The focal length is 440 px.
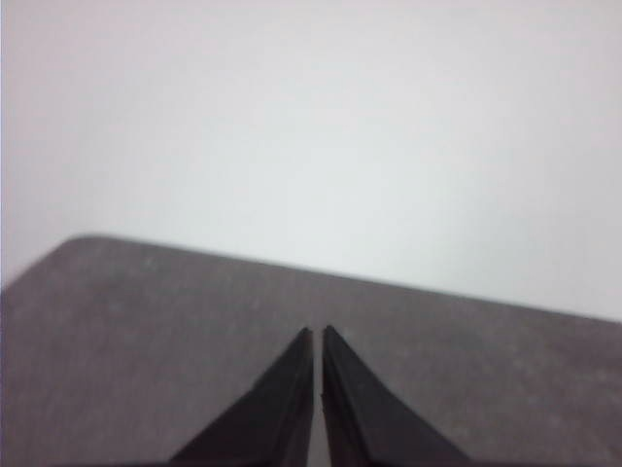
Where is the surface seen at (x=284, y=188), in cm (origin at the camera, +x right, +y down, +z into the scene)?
(-5.7, -7.6, 73.1)

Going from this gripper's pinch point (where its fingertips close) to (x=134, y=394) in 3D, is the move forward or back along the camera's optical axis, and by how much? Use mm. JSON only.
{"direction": "forward", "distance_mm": 301}

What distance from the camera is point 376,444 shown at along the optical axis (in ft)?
0.23

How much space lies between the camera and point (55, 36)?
0.63 metres

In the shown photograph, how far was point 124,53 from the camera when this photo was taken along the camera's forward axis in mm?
643

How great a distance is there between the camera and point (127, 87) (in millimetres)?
659

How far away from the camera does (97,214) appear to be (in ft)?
2.37

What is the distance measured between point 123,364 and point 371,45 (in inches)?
21.34

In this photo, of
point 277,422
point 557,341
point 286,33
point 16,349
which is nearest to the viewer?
point 277,422

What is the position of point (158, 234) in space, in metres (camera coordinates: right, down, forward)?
(-0.268, 0.001, 0.744)

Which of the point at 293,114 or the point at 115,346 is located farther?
the point at 293,114

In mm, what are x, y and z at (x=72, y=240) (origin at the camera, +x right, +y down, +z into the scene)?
(-391, 11, 707)

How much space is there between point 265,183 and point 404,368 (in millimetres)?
360

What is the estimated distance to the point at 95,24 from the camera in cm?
62.7

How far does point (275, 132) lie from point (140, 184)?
233 mm

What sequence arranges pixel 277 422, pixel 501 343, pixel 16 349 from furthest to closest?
1. pixel 501 343
2. pixel 16 349
3. pixel 277 422

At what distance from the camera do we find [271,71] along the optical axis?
66.5 centimetres

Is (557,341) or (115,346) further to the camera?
(557,341)

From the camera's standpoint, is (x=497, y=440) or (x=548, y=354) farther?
(x=548, y=354)

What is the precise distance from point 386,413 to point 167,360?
17.78 inches

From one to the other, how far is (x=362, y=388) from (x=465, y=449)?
0.44 meters

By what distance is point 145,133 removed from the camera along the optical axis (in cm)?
68.4

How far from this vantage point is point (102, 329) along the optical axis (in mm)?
508

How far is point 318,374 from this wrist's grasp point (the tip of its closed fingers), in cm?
41.7

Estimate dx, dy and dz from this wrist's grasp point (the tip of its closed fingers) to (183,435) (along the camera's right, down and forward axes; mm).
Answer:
(-121, 149, 270)

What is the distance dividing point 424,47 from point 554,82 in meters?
0.22

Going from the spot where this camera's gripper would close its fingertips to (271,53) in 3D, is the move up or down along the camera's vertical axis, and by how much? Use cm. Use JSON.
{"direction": "up", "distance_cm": 29.8}
